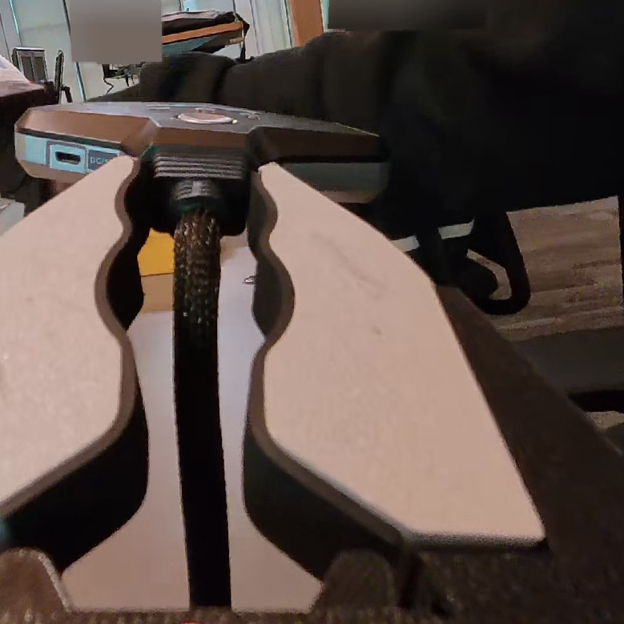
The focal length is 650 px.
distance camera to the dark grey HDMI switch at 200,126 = 14.9 centimetres.
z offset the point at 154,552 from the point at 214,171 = 20.5 centimetres.
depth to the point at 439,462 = 7.5 centimetres.
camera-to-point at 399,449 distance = 7.6 centimetres.
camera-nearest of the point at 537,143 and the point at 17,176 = The point at 537,143.
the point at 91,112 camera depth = 15.6 centimetres.
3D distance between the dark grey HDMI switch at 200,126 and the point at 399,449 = 10.1 centimetres.
